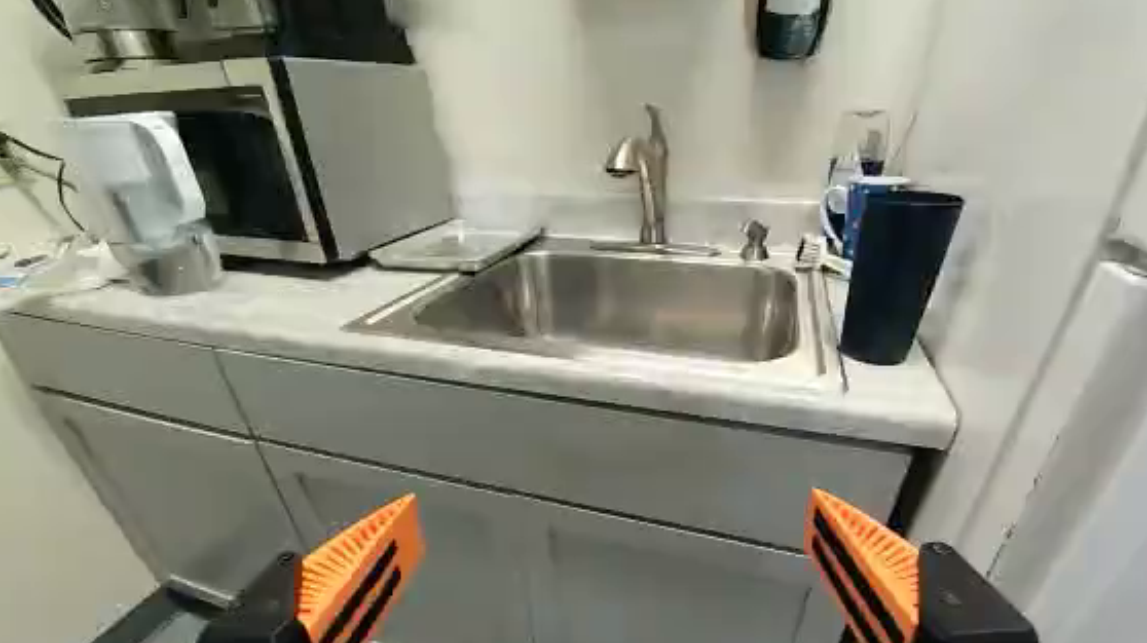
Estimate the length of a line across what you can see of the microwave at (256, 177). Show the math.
True span ≈ 30.9 cm
Endpoints: (256, 58), (256, 257)
Span in the image = 257 - 58 = 199 px
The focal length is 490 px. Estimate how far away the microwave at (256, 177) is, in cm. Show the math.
Distance = focal length * true span / span in the image = 490 * 30.9 / 199 = 76.1 cm
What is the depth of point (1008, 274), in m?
0.40
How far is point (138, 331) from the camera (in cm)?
71.7
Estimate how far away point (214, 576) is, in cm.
107.8
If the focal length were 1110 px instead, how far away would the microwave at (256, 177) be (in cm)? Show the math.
Distance = focal length * true span / span in the image = 1110 * 30.9 / 199 = 172.4 cm
